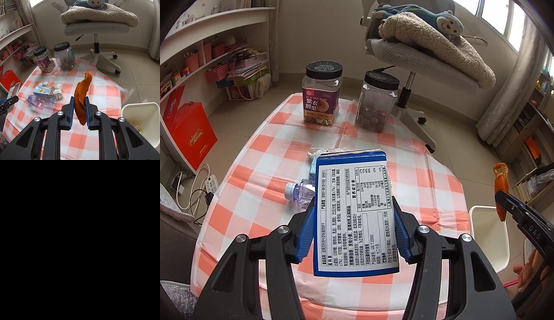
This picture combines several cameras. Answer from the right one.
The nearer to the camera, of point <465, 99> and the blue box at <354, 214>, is the blue box at <354, 214>.
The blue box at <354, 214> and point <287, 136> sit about 35.1 centimetres from each other.
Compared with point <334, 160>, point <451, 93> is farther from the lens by 94.1 centimetres.
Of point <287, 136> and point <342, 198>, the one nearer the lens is point <342, 198>.
